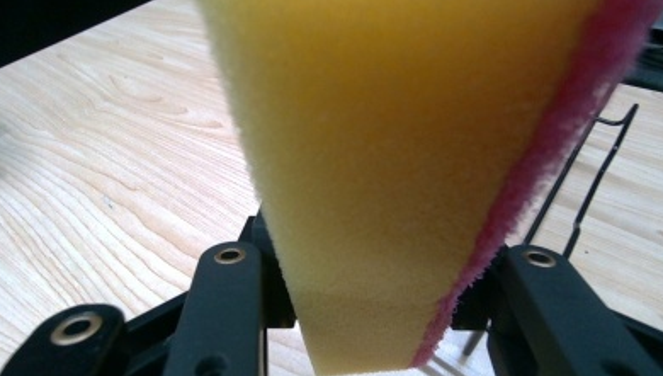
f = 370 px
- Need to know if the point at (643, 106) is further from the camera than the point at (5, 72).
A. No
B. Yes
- A
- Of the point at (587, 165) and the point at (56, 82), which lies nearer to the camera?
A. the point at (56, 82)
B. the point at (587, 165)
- B
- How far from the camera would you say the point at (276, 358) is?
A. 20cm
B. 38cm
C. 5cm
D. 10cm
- A
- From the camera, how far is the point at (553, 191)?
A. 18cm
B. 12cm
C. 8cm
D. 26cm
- D
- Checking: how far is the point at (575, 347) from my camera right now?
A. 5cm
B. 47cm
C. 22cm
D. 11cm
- A
